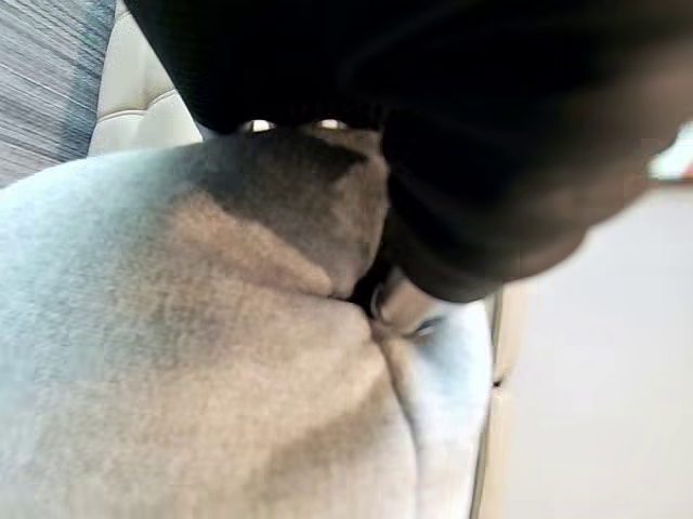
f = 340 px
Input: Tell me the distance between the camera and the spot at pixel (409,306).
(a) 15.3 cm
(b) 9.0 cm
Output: b
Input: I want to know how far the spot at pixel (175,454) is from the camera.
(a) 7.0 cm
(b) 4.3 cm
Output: a
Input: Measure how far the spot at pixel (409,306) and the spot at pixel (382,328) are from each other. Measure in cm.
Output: 1.1 cm
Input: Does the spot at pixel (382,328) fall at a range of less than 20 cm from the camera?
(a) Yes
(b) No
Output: a
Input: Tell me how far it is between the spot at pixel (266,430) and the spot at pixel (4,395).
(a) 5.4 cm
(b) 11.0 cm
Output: a
